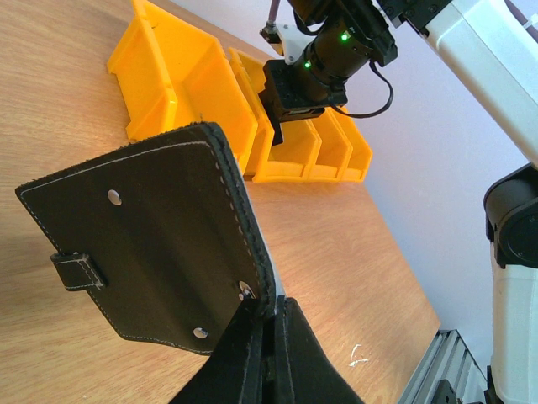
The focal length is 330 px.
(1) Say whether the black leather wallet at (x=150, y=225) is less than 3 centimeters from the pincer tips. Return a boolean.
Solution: false
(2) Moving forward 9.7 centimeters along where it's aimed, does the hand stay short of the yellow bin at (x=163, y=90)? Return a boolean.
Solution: true
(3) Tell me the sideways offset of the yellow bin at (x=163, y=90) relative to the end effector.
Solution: 9.5 centimeters to the left
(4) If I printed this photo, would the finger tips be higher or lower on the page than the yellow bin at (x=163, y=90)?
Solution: lower
